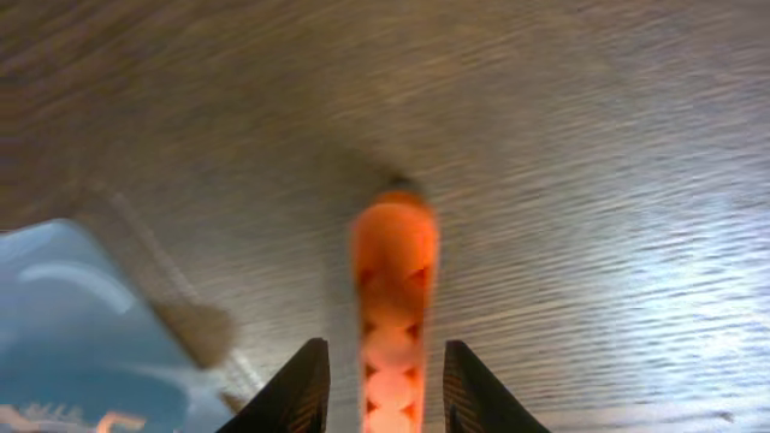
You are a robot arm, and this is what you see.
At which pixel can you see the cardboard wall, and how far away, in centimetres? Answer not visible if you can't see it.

not visible

